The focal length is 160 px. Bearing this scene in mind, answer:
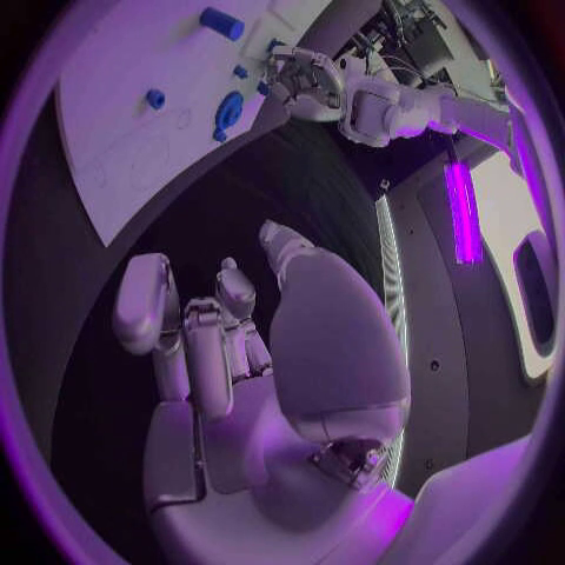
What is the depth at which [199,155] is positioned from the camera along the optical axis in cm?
23.1

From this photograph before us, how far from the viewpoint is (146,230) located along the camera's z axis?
0.218 m

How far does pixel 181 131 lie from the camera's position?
0.497 ft

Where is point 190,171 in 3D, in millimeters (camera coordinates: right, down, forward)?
(-180, -184, 270)

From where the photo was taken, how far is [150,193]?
0.170 m

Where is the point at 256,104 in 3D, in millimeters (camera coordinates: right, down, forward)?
(-48, -316, 267)

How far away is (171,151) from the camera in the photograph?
159mm

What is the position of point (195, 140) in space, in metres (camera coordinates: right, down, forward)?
(-0.128, -0.178, 0.193)

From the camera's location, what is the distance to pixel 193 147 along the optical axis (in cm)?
20.0

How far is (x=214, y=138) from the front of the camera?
0.750 ft

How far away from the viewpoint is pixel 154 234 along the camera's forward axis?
23.7 cm

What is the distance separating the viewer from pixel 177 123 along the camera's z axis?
13.4 cm
